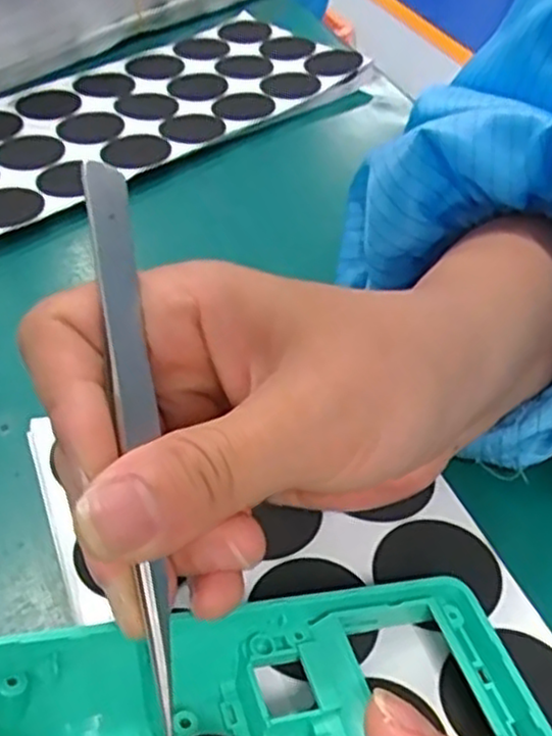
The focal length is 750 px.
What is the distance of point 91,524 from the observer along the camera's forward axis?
0.13 m

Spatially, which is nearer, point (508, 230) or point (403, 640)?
point (403, 640)

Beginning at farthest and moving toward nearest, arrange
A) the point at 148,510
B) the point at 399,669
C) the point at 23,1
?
the point at 23,1
the point at 399,669
the point at 148,510

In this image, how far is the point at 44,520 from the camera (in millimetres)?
223

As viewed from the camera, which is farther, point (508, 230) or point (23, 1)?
point (23, 1)

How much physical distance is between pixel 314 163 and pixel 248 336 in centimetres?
30.5

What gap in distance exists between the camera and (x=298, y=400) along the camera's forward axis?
150mm

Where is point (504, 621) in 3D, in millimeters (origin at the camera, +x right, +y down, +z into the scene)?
(61, 68, 192)

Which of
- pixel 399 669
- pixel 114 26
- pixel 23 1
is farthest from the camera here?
pixel 114 26

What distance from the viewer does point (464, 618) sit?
7.30 inches

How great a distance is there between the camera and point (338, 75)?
1.485 feet

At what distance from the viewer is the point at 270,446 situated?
0.14 m

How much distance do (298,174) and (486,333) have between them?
0.912ft

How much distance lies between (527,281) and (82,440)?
13.1cm

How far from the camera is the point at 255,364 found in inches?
6.42

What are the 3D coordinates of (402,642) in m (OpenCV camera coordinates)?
(0.033, 0.072, 0.188)

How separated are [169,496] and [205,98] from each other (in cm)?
34.4

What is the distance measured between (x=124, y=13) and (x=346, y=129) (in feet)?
0.55

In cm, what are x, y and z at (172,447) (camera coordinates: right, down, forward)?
(-2.0, 1.6, 14.5)

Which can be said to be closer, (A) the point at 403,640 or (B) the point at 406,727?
(B) the point at 406,727

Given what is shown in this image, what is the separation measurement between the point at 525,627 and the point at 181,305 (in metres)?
0.12

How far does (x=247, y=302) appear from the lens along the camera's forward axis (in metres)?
0.17

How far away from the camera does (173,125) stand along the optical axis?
0.41 meters
